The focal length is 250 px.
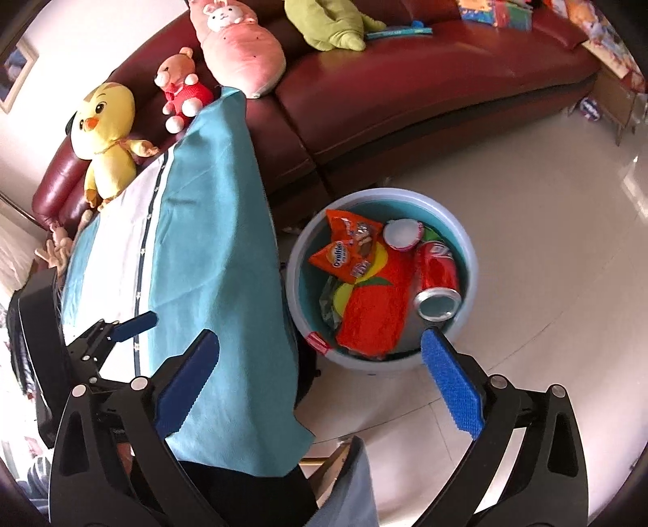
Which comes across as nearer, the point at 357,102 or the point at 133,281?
the point at 133,281

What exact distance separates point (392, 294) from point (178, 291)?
0.278 meters

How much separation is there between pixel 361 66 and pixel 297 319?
25.28 inches

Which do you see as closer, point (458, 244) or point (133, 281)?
point (458, 244)

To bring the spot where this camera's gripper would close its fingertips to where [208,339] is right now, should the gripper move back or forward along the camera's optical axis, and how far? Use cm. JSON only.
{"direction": "back", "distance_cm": 3.0}

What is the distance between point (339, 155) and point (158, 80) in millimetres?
742

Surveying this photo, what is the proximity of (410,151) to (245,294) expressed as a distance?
0.629 m

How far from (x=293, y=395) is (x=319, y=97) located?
61.5cm

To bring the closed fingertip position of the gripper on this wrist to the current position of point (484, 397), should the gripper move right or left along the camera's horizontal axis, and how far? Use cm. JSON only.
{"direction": "right", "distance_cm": 5.0}

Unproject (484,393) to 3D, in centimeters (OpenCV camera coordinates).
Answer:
(5.2, 4.2, 5.8)

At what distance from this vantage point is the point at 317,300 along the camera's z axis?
34.2 cm

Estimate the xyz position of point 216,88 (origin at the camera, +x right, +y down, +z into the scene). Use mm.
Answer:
(-379, -627, 682)

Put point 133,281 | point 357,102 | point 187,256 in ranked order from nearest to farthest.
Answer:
point 187,256 < point 133,281 < point 357,102

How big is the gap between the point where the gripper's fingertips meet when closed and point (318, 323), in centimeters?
19.1

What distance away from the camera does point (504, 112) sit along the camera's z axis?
56.0cm

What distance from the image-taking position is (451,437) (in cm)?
46.7

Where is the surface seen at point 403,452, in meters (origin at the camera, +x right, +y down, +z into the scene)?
(0.222, 0.508, 0.493)

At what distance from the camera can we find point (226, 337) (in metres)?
0.239

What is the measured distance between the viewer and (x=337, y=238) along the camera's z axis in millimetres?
324

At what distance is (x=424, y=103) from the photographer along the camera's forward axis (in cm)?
49.1

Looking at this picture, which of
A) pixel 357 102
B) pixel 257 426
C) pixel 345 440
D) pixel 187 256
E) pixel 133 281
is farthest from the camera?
pixel 345 440

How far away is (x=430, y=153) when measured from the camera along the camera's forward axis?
674 millimetres

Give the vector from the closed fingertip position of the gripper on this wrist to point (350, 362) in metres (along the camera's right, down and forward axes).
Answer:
(0.031, 0.070, 0.117)

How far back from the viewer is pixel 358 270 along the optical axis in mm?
322

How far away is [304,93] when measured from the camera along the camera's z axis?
1.783ft

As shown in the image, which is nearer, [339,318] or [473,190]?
[339,318]

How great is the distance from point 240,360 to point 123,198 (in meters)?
0.675
